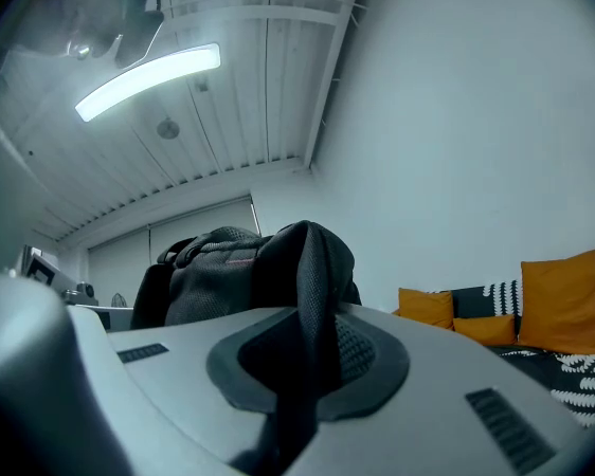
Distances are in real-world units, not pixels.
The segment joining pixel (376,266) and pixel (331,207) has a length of 0.89 metres.
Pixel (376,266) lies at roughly 1.48 metres from the camera.
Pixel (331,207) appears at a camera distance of 1.94 metres.
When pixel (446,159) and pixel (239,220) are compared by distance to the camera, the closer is pixel (446,159).
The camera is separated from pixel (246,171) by 1.95 metres.
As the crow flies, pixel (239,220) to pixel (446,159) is 2.12 metres.
